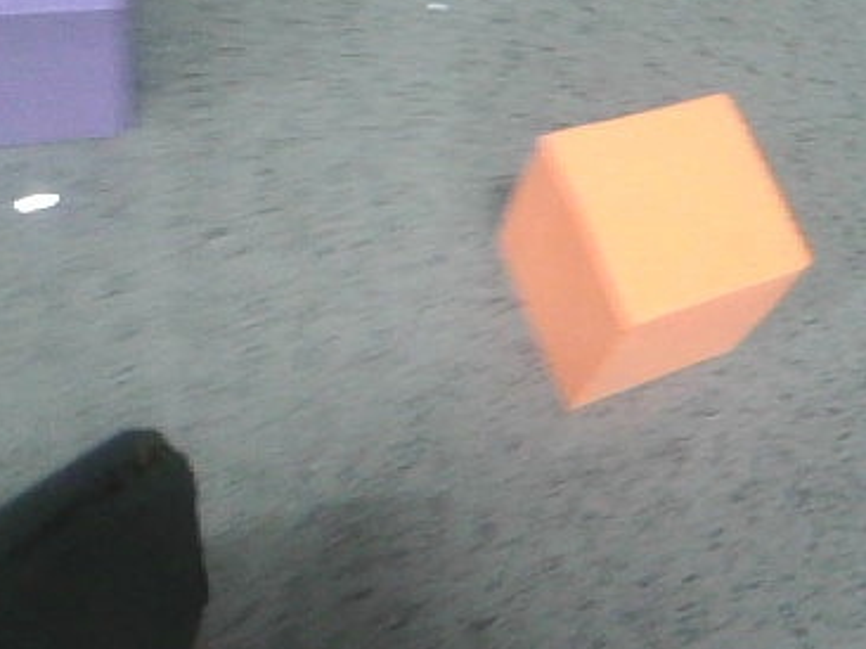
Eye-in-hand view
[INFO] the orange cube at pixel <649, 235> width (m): 0.083
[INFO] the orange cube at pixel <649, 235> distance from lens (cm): 30.2
